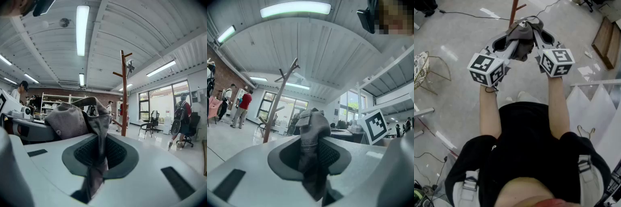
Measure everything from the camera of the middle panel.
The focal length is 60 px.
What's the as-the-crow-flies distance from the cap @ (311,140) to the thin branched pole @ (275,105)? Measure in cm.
It comes to 40.9 cm.

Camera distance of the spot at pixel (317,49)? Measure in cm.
It's about 128.7 cm away.

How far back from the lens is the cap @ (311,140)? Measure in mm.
Roughly 84 mm.

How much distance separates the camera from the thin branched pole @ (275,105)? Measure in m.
Estimated at 0.403 m.

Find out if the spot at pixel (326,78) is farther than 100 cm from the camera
Yes

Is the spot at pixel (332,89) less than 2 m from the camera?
No

